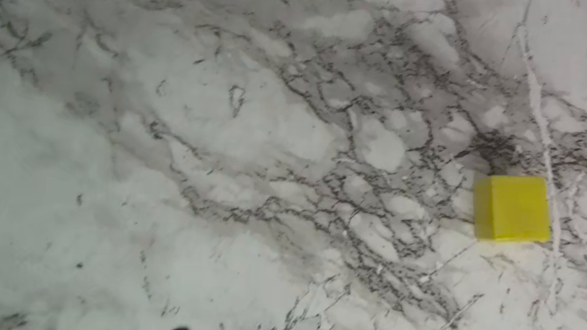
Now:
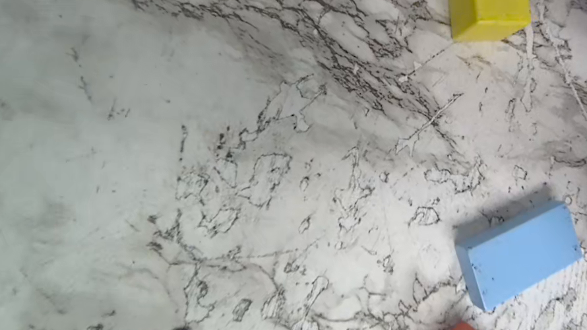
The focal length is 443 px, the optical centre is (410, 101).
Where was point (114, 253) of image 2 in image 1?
out of view
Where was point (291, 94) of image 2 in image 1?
[317, 294]
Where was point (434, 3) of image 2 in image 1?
[460, 201]
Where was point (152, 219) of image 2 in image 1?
out of view
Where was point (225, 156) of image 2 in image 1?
out of view
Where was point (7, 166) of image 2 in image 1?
out of view
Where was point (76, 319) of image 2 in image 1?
out of view
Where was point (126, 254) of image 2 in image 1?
out of view
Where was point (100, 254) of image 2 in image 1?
out of view
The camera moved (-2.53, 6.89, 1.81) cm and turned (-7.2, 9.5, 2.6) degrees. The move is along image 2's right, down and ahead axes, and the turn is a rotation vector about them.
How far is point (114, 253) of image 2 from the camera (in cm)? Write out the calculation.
Same point in image 1: out of view, so can't triangulate
Estimated depth ≈ 17.5 cm
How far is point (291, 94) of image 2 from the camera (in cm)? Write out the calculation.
Same point in image 1: (317, 294)
Lens distortion: small, but non-square pixels can throw off triangulation
Estimated depth ≈ 20.5 cm
